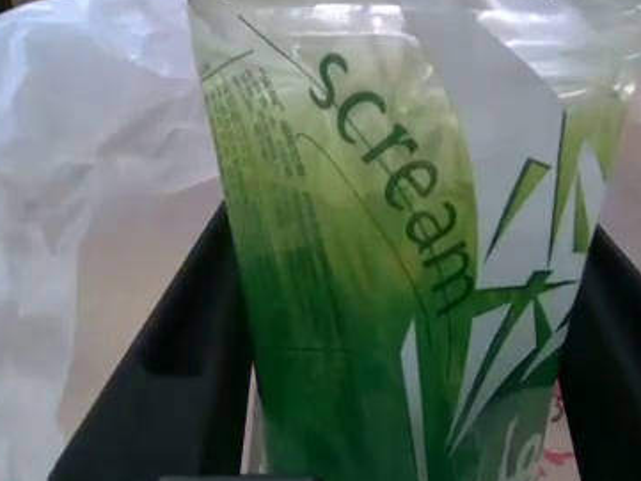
[request] Please compare the spot at (43, 275) and the spot at (634, 192) and say which is nearer to the camera.
[reply] spot at (43, 275)
[request] At what distance from the camera does the spot at (68, 6) appear (cm)? A rough figure will do.
[reply] 16
[request] What's the camera depth reading for the spot at (13, 102) (cm)? A rough figure will do.
[reply] 16
[request] The spot at (620, 217): less than 42 cm from camera?
[reply] yes
